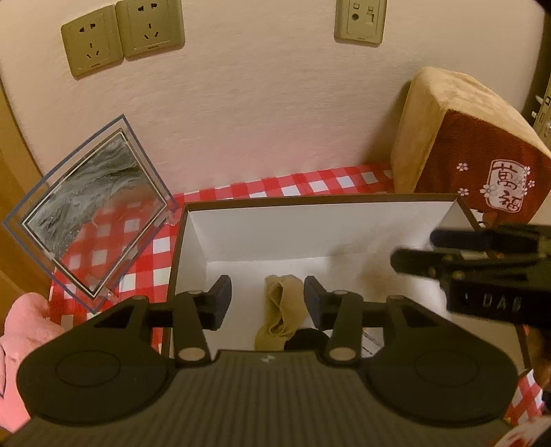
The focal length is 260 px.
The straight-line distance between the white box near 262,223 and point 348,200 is 9.8cm.
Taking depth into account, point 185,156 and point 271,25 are 24.4cm apart.
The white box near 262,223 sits 28.6cm from the camera.
